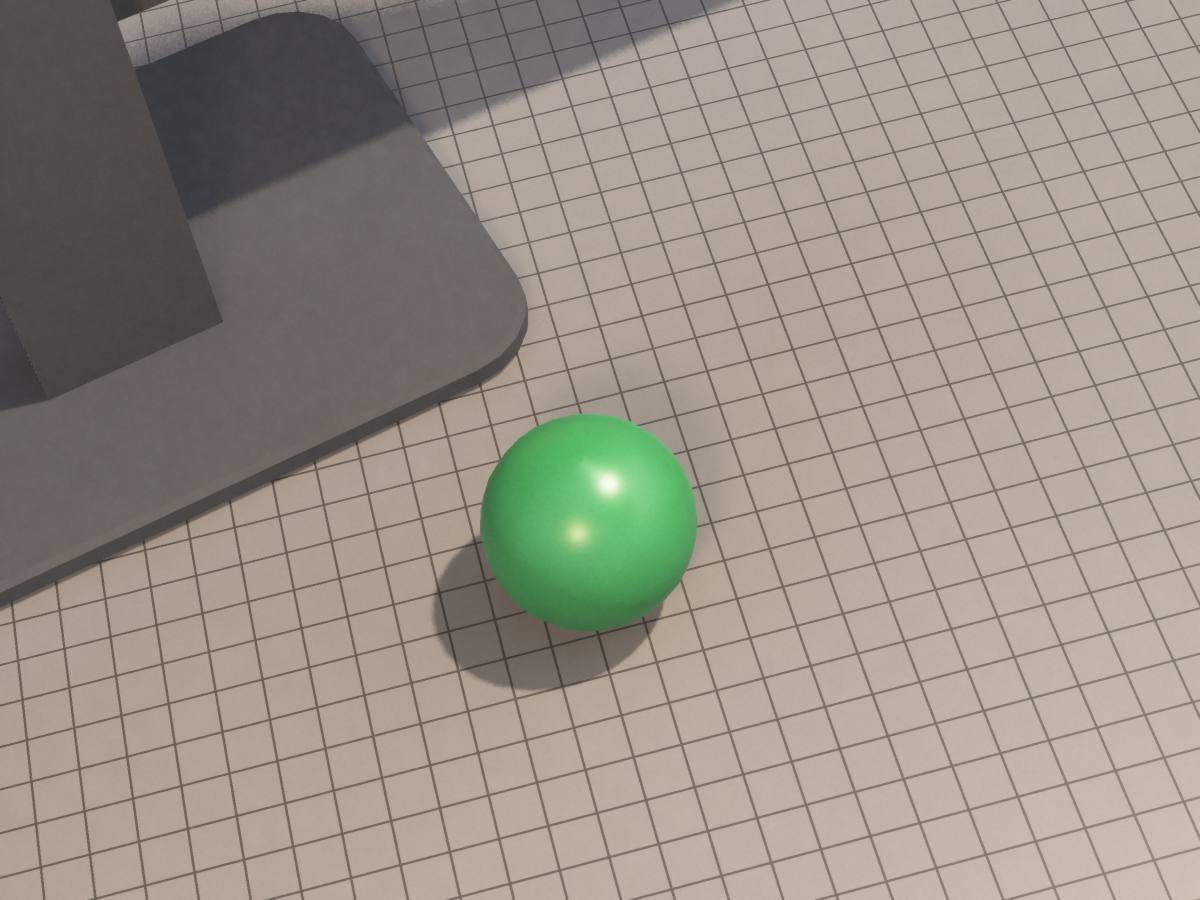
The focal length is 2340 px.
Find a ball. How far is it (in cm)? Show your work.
Location: (588, 522)
Edge pixels: (480, 522), (696, 522)
Apparent span = 696 − 480 = 216 px
Actual span ≈ 5.5 cm
Distance from the camera = focal length × actual span / apparent span = 2340 × 5.5 / 216 = 59.6 cm
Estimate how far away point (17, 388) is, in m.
0.679
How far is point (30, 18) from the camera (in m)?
0.576
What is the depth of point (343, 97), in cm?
73.7
